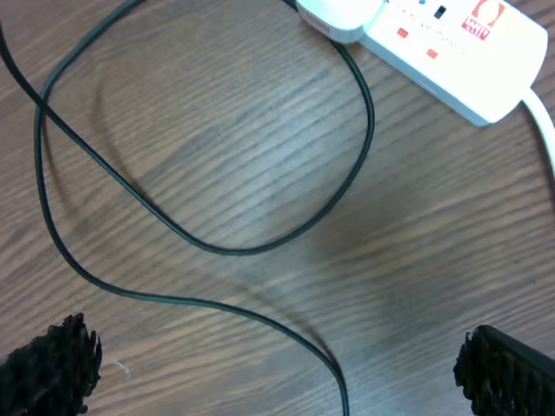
the surface at column 483, row 347 camera distance: 87 mm
the surface at column 80, row 210 depth value: 297 mm
the surface at column 394, row 287 z distance from camera: 268 mm
range to the surface at column 133, row 292: 293 mm
